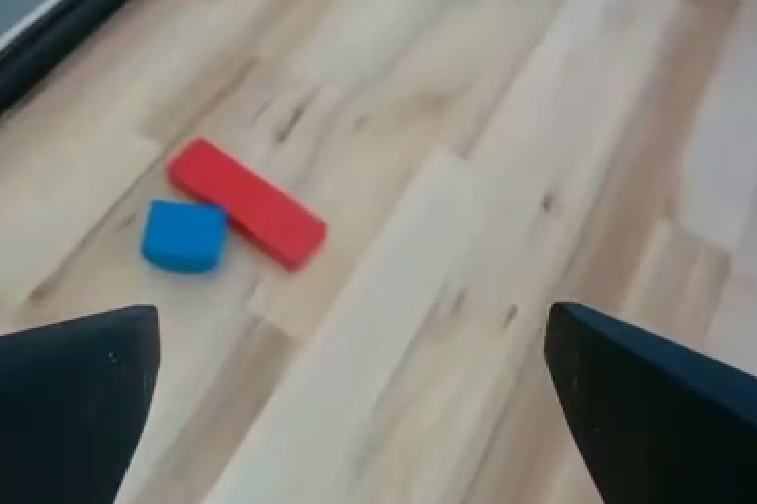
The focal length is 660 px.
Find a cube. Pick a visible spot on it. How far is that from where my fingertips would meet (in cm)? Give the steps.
Where the fingertips would meet: at (354, 336), depth ≈ 11.0 cm
Cube: at (181, 235), depth ≈ 33.3 cm
Ahead = object depth - fingertip depth = 33.3 - 11.0 = 22.3 cm
Right of the fingertips ≈ -6.7 cm
Down from the fingertips ≈ -1.2 cm
Total distance = √(ahead² + right² + down²) = √(22.3² + (-6.7)² + (-1.2)²) = 23.3 cm
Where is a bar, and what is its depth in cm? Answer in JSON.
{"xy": [245, 203], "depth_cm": 35.2}
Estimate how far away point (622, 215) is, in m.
0.38
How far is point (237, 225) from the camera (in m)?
0.35
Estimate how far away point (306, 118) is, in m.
0.40
